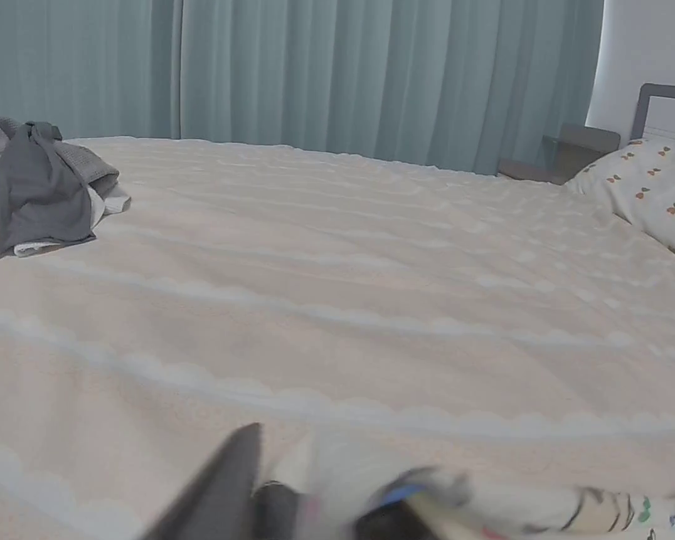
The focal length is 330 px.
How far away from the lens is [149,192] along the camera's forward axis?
38.7 centimetres

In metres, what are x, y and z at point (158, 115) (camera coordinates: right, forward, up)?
(-0.675, 1.052, 0.600)

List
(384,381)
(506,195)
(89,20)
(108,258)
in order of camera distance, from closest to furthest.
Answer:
(384,381), (108,258), (506,195), (89,20)

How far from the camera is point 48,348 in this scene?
13.3cm

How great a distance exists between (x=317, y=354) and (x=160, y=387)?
82 millimetres

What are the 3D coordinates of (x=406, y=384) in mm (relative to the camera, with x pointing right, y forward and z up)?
(36, 162, -58)

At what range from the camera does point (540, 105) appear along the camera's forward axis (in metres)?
1.200

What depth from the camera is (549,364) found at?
0.187m

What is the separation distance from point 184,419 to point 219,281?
0.118m

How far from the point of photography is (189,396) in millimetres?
132

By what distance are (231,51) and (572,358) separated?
1277 millimetres

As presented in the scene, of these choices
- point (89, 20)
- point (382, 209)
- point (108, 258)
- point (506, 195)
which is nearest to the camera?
point (108, 258)

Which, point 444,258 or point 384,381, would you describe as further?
point 444,258

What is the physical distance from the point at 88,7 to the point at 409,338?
1595mm

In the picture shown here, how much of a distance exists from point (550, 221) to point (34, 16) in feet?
6.382

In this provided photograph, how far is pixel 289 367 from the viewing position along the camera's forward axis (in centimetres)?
16.1

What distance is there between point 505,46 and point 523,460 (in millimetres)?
1467

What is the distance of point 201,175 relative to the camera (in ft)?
1.623

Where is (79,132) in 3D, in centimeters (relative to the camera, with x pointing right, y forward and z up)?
(-108.3, 105.1, 59.4)

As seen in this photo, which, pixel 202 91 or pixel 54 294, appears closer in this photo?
pixel 54 294

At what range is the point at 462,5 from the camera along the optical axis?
0.962 m

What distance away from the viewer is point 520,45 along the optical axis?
1072 mm

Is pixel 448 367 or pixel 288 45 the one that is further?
pixel 288 45
